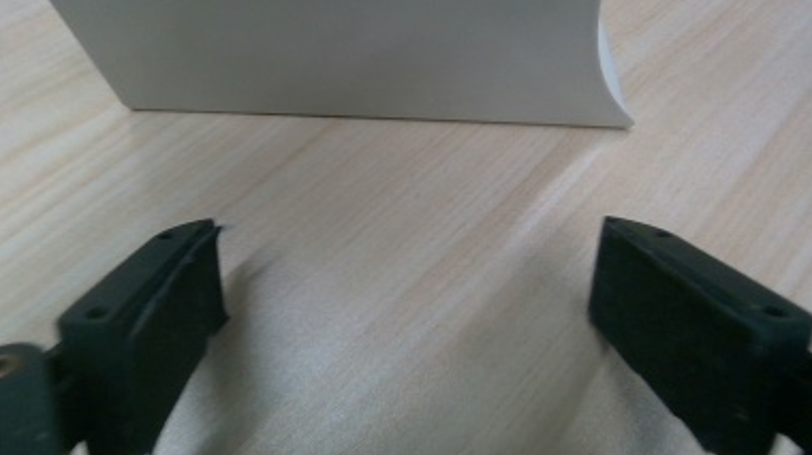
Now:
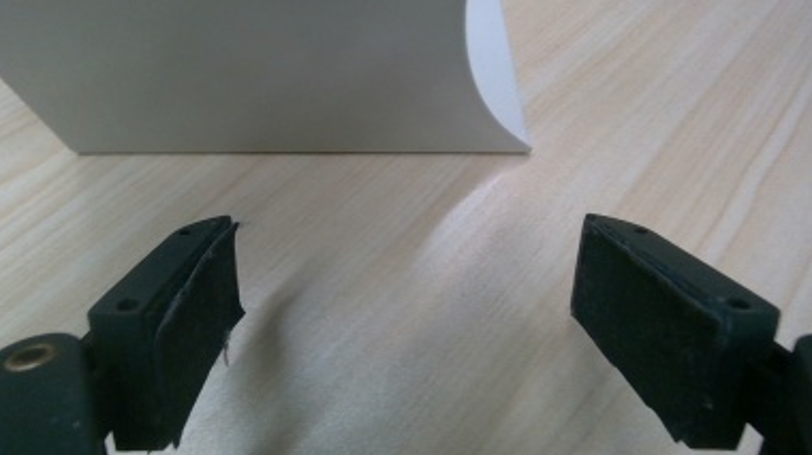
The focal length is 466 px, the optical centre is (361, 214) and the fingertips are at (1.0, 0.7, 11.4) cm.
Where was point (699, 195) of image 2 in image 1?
out of view
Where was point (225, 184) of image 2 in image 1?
[293, 149]
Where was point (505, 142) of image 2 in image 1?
[608, 115]
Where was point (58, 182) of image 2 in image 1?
[110, 139]
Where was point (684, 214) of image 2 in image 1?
[808, 201]
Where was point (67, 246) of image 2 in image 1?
[121, 208]
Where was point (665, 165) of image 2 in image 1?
[783, 147]
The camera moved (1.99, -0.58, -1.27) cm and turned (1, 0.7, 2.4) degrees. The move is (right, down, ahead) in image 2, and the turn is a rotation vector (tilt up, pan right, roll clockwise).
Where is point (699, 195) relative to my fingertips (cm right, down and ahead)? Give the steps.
Match in image 1: out of view, so can't triangulate
Estimated depth ≈ 13.3 cm
Right of the camera ≈ 9.8 cm
Down from the camera ≈ -0.5 cm
Offset = (right, down, depth) - fingertips = (9.8, -0.5, 13.3) - (1.0, 0.7, 11.4) = (8.8, -1.2, 1.9) cm
If I closed now, would that point be between the fingertips? no
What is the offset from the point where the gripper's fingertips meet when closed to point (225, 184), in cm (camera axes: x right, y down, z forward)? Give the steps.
Match in image 1: (293, 149)
Lens distortion: small
Without the rotation = (293, 149) rotated by (-1, -0.7, -2.4) degrees = (285, 160)
Disparity in x = 285 - 225 = 60 px
Pixels from centre = 285 - 361 = -76 px
Depth = (focal length * move right - pixels from centre * move ahead) / disparity = (466 * 1.99 - (-76) * (-1.27)) / 60 = (927.34 - 96.52) / 60 = 830.82 / 60 = 13.8 cm
Right of the camera = (x - centre x) * depth / focal length = (225 - 361) * 13.8 / 466 = -4.0 cm
Down from the camera = (y - centre y) * depth / focal length = (184 - 214) * 13.8 / 466 = -0.9 cm
Offset = (right, down, depth) - fingertips = (-4.0, -0.9, 13.8) - (1.0, 0.7, 11.4) = (-5.0, -1.6, 2.4) cm
If I closed now, would that point be between the fingertips? no
